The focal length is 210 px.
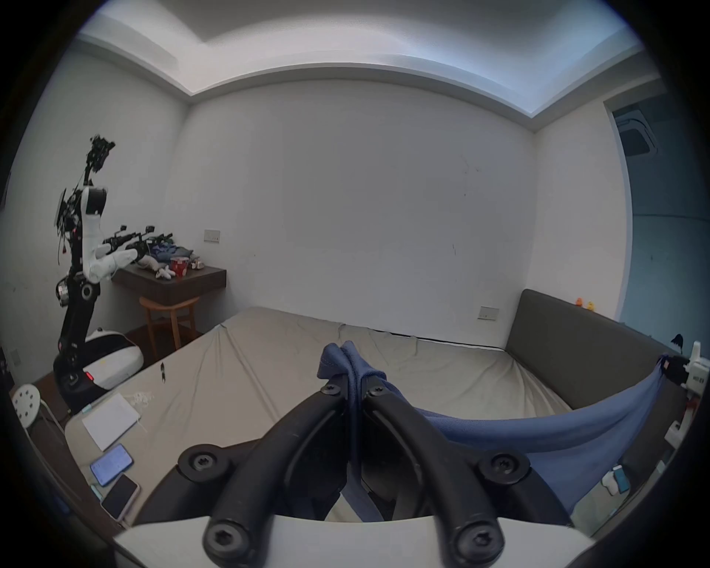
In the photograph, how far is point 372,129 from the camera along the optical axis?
3.843ft

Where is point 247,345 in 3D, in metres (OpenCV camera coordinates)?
(-0.530, 0.300, 0.923)

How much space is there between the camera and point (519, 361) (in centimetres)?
111.2

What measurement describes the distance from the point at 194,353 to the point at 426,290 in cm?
135.5

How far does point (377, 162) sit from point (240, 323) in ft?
4.347

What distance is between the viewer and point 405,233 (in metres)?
1.280

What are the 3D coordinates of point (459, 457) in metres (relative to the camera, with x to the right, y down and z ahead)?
(0.033, 0.054, 0.046)

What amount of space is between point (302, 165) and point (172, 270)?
109.9 centimetres

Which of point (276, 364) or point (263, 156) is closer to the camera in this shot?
point (276, 364)

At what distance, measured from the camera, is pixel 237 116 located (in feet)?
3.908

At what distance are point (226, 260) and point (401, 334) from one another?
1.405 m

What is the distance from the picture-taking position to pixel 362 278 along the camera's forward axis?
1353 mm

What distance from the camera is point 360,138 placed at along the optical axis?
119.0cm

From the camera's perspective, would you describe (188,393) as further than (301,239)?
No

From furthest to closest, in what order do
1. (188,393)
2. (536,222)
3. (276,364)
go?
(536,222)
(276,364)
(188,393)

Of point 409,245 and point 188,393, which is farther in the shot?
point 409,245

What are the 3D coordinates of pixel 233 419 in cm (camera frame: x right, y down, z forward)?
(-38.0, 41.8, 49.7)

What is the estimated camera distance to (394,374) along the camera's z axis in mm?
918

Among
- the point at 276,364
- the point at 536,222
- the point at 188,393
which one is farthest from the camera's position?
the point at 536,222

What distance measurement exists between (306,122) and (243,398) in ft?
5.480

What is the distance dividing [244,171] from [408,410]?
1.718m

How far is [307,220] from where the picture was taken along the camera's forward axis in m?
1.315

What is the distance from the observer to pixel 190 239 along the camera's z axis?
1401 mm
